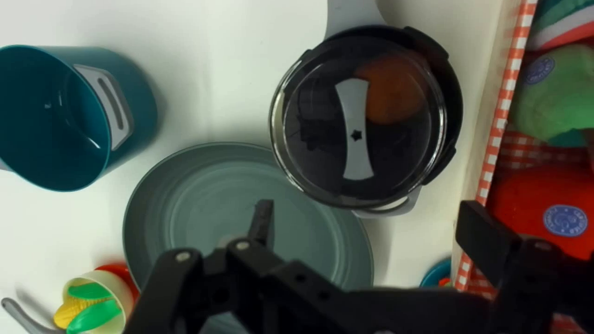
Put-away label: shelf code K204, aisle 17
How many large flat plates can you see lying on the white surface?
I can see one large flat plate.

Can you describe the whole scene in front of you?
I'm looking down at a white surface set with toy kitchenware and some colourful play items. Soft toys sit in a container lined with red-and-white checked fabric at the right, and the dark fingers of my gripper reach in from the bottom.

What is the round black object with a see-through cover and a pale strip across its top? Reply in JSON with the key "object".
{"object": "toy pot with a lid"}

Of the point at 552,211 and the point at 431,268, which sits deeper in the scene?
I'd go with the point at 431,268.

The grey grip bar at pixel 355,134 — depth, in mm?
Roughly 216 mm.

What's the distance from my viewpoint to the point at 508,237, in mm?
125 mm, roughly.

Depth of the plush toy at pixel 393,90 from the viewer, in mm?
Approximately 210 mm.

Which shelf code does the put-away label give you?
The label gives shelf code K204.

